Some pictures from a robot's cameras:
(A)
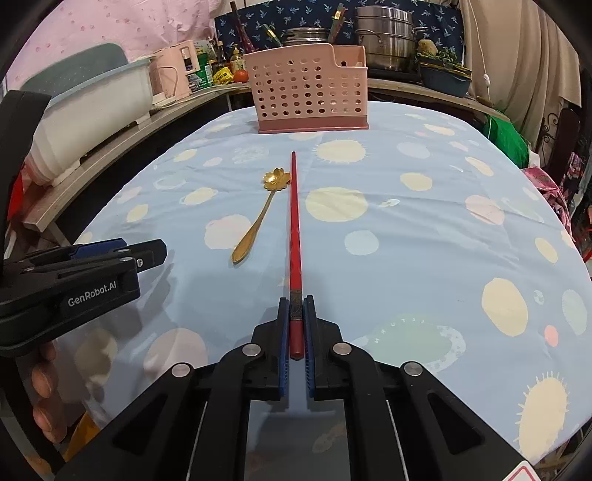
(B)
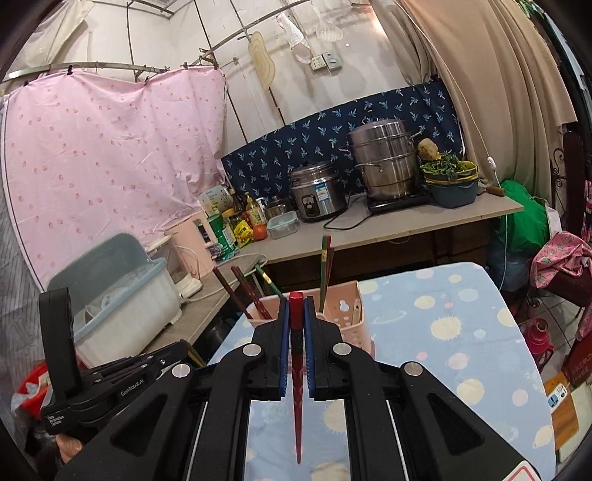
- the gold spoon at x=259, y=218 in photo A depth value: 190 millimeters
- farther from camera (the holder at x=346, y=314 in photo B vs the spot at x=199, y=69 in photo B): the spot at x=199, y=69 in photo B
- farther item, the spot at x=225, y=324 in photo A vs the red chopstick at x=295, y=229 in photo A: the red chopstick at x=295, y=229 in photo A
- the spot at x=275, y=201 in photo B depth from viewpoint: 1314 millimeters
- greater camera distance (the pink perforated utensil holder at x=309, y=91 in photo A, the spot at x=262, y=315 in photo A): the pink perforated utensil holder at x=309, y=91 in photo A
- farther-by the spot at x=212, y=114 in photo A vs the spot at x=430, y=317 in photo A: 582 millimeters
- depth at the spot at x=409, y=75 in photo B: 911 millimeters
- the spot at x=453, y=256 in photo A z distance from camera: 138 millimeters
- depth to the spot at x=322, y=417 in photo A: 86 millimeters
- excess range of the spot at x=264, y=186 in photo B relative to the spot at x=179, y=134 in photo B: 380 millimeters
